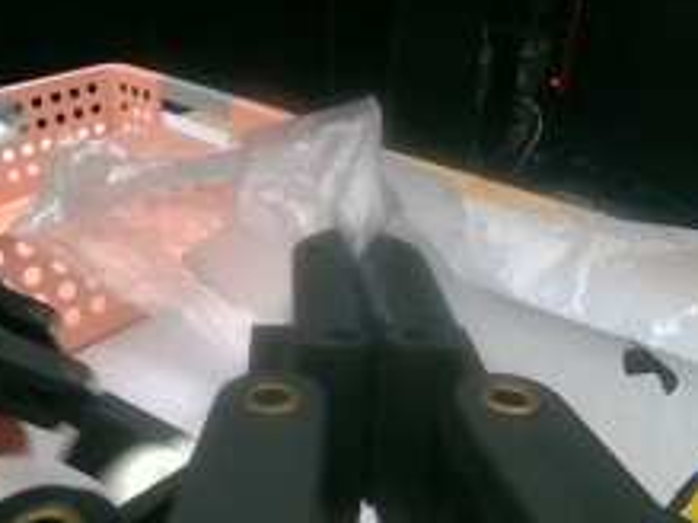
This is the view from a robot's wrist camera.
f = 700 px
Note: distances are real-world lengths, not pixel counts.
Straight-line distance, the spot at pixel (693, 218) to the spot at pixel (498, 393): 1.85 meters.
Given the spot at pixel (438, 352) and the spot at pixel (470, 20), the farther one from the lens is the spot at pixel (470, 20).
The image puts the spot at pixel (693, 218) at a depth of 1.73 meters.
